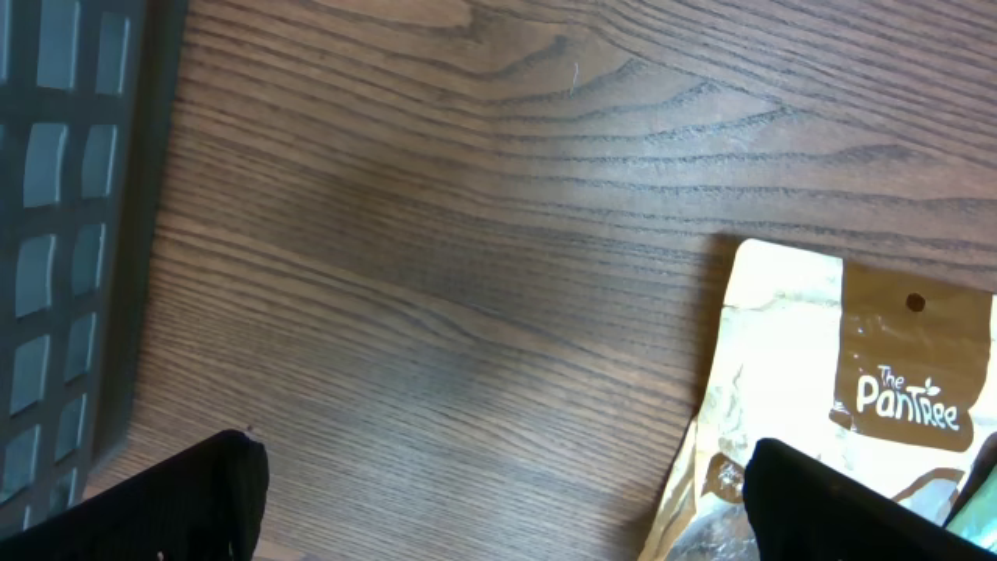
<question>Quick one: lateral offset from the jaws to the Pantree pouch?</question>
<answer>133 millimeters to the right</answer>
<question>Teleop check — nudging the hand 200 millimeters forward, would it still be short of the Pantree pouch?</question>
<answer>no</answer>
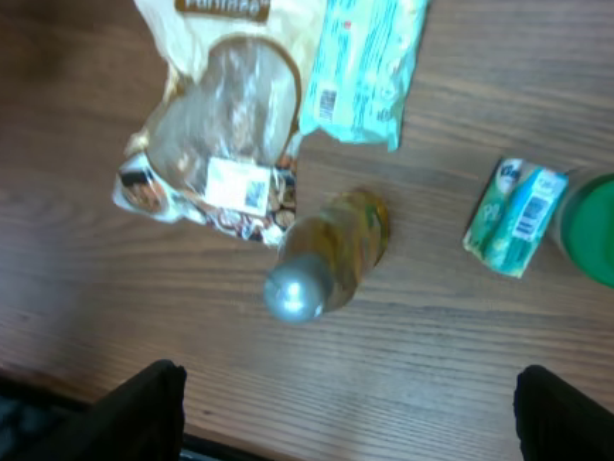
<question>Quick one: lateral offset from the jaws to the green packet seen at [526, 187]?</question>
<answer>105 millimeters to the right</answer>
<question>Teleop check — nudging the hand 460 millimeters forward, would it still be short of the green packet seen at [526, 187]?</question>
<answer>no</answer>
